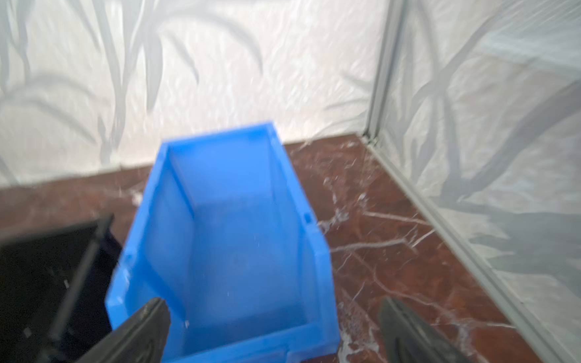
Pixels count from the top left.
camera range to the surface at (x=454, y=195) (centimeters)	37.1
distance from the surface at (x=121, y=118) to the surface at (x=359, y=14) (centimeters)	49.4
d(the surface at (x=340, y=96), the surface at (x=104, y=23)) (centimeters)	44.6
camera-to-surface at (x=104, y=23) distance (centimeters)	33.7
